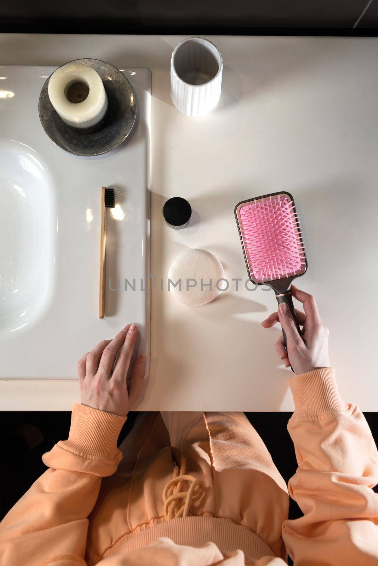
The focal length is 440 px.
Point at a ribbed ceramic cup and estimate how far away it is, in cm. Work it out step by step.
Position in the image: (195, 76)
Endpoints: (194, 115), (197, 37)
Size in pixels = sqrt((197 - 194)**2 + (115 - 37)**2) = 78 px
Physical size ~ 10.7 cm
Distance from the camera = focal length * physical size / size in pixels = 440 * 10.7 / 78 = 60.4 cm
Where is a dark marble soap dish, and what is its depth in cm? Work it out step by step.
Position in the image: (112, 119)
Endpoints: (53, 143), (132, 89)
Size in pixels = sqrt((132 - 53)**2 + (143 - 89)**2) = 96 px
Physical size ~ 13.2 cm
Distance from the camera = focal length * physical size / size in pixels = 440 * 13.2 / 96 = 60.5 cm
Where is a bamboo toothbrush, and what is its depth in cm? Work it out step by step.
Position in the image: (103, 244)
Endpoints: (99, 317), (106, 188)
Size in pixels = sqrt((106 - 99)**2 + (317 - 188)**2) = 129 px
Physical size ~ 18.1 cm
Distance from the camera = focal length * physical size / size in pixels = 440 * 18.1 / 129 = 61.7 cm
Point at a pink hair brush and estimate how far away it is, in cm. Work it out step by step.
Position in the image: (272, 243)
Endpoints: (262, 197), (286, 344)
Size in pixels = sqrt((286 - 262)**2 + (344 - 197)**2) = 149 px
Physical size ~ 20.7 cm
Distance from the camera = focal length * physical size / size in pixels = 440 * 20.7 / 149 = 61.1 cm
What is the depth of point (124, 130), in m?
0.616
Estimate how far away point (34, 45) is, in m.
0.656
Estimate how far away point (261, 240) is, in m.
0.608
